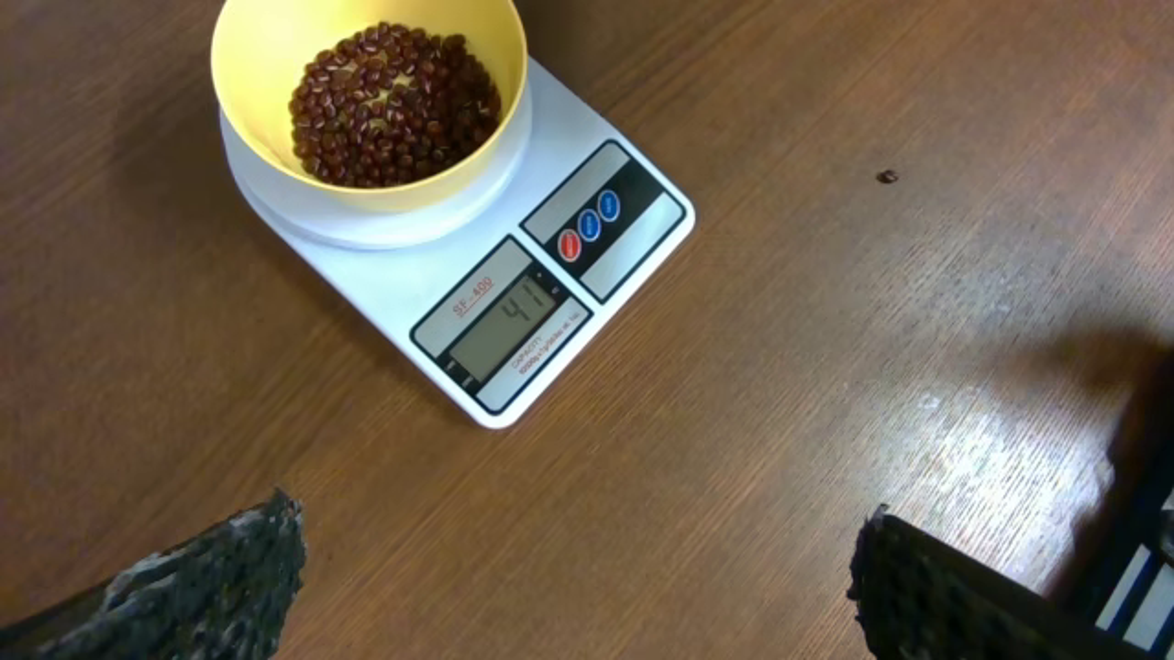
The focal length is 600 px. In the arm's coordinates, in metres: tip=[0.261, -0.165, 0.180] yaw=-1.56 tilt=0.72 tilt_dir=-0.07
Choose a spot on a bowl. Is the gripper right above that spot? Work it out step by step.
Bowl: pixel (270, 35)
Going straight down, the gripper lands at: (555, 507)
Error right in the picture ≈ -0.124 m
Error up in the picture ≈ 0.189 m
Picture right, in the arm's axes = (cos(yaw), sin(yaw)) = (cos(-1.56), sin(-1.56)) = (0.011, -1.000)
Picture up, in the arm's axes = (-sin(yaw), cos(yaw)) = (1.000, 0.011)
Move = error right × picture right + error up × picture up = -0.124 × (0.011, -1.000) + 0.189 × (1.000, 0.011) = (0.188, 0.126) m
Goal = tip + move = (0.261, -0.165) + (0.188, 0.126) = (0.449, -0.039) m
Distance to move = √(0.188² + 0.126²) = 0.226 m
Lined up (within 0.02 m)? 0.226 ≥ 0.02, so no
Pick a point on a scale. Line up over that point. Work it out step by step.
Scale: pixel (520, 263)
Going straight down, the gripper lands at: (555, 507)
Error right in the picture ≈ -0.019 m
Error up in the picture ≈ 0.112 m
Picture right, in the arm's axes = (cos(yaw), sin(yaw)) = (cos(-1.56), sin(-1.56)) = (0.011, -1.000)
Picture up, in the arm's axes = (-sin(yaw), cos(yaw)) = (1.000, 0.011)
Move = error right × picture right + error up × picture up = -0.019 × (0.011, -1.000) + 0.112 × (1.000, 0.011) = (0.112, 0.020) m
Goal = tip + move = (0.261, -0.165) + (0.112, 0.020) = (0.373, -0.145) m
Distance to move = √(0.112² + 0.020²) = 0.114 m
Lined up to begin with (within 0.02 m)? 0.114 ≥ 0.02, so no
